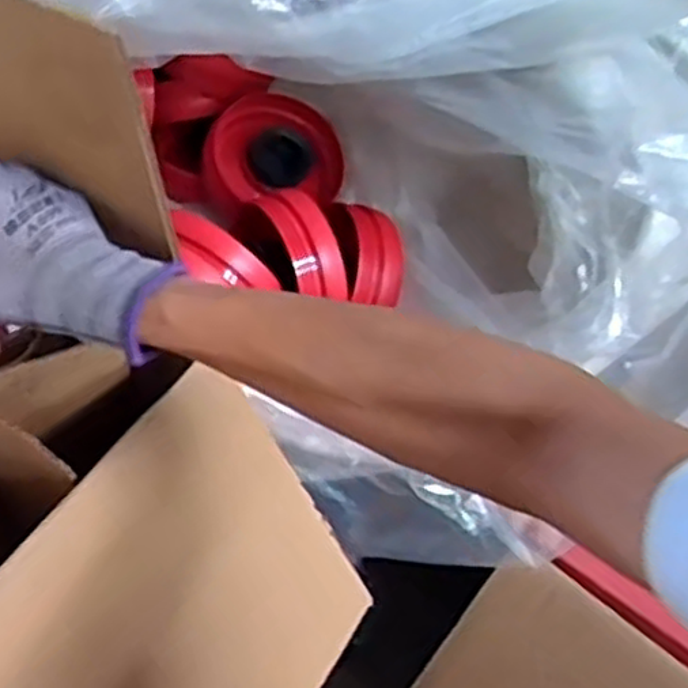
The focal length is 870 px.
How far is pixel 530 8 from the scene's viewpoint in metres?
0.66

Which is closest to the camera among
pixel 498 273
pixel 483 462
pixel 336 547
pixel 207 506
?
pixel 483 462

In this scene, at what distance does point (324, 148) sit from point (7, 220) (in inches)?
17.72

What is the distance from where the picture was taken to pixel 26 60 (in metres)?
0.42

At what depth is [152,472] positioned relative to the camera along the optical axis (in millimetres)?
530

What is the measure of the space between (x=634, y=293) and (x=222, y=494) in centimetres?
30.5

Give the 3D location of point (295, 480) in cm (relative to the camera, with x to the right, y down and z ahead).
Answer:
(-3.6, 9.5, 62.1)

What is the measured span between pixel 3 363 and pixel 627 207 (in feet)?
1.42

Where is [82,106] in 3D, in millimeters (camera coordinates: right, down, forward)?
(-134, -122, 425)

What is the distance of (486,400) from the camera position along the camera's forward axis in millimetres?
384

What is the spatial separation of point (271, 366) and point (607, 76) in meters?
0.39

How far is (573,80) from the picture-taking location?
0.66 metres

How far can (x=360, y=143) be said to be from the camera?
0.87 metres

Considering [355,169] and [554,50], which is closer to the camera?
[554,50]

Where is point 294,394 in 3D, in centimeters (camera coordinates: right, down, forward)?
(-2.5, 2.4, 42.7)

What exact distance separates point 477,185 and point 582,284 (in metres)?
0.21

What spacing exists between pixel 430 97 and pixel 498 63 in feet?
0.20

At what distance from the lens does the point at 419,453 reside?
40.9cm

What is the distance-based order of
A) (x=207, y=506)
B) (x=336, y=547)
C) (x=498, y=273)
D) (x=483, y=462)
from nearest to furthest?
(x=483, y=462) < (x=207, y=506) < (x=336, y=547) < (x=498, y=273)

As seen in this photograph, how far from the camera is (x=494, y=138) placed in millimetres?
619

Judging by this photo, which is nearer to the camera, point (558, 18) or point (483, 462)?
point (483, 462)

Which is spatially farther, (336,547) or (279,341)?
(336,547)

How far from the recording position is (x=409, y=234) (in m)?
0.73
